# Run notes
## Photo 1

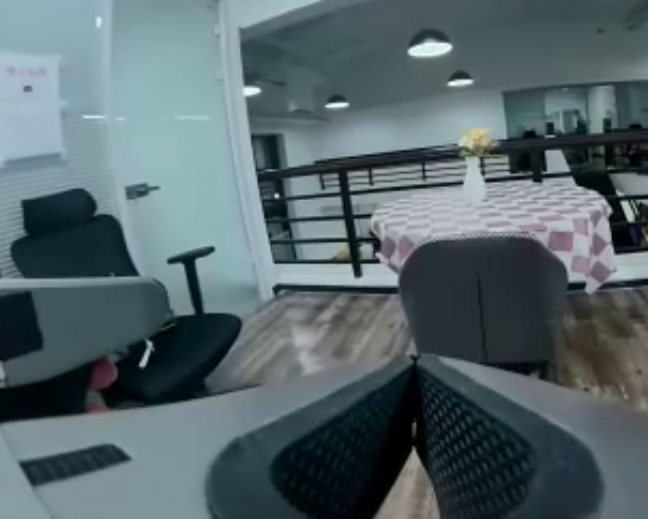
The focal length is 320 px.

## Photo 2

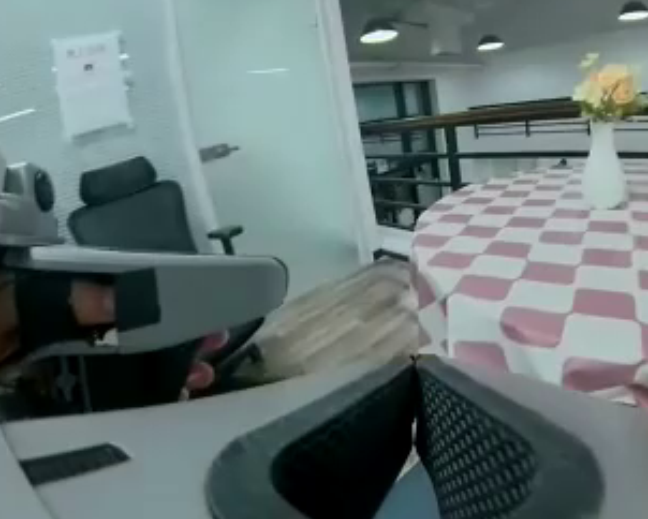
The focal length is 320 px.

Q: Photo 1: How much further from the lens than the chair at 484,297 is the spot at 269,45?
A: 13.6 feet.
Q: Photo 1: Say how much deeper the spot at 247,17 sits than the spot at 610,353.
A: 3.4 feet.
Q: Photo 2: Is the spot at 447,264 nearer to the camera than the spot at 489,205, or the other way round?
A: The spot at 447,264.
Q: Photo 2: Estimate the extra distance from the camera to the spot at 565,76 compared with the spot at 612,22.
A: 3.6 feet.
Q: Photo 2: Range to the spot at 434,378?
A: 0.3 feet.
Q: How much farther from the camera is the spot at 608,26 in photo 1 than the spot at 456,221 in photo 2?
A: 7.7 feet.
